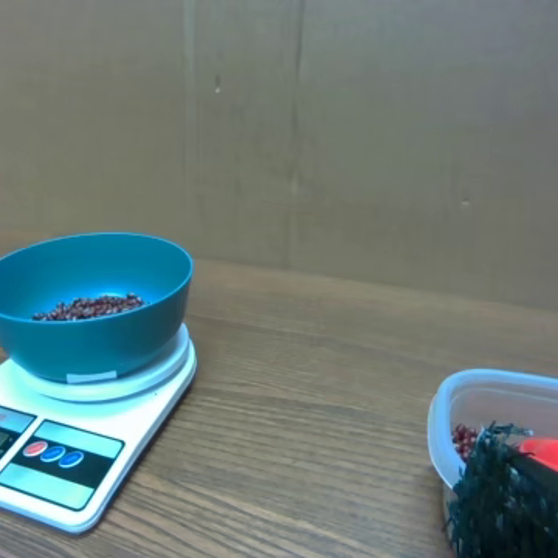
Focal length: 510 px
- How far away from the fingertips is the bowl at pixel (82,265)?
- 400 millimeters
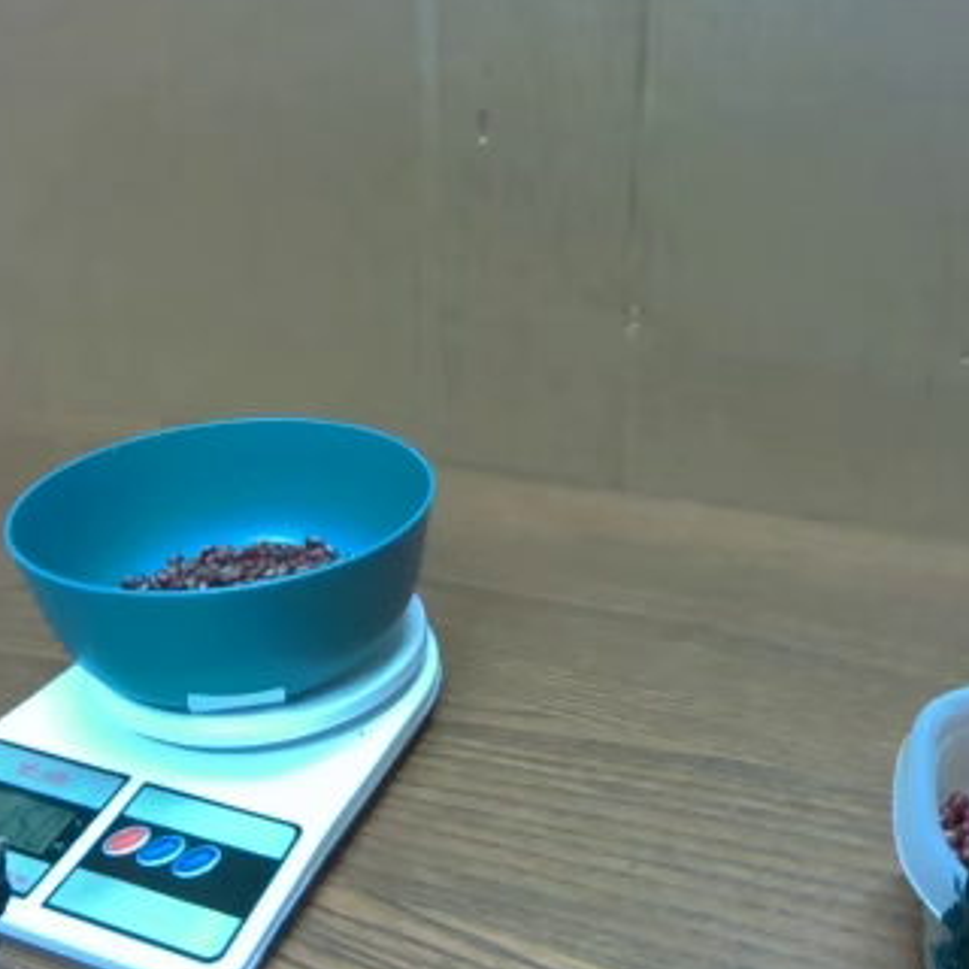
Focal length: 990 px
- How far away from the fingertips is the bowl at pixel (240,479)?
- 400 millimeters
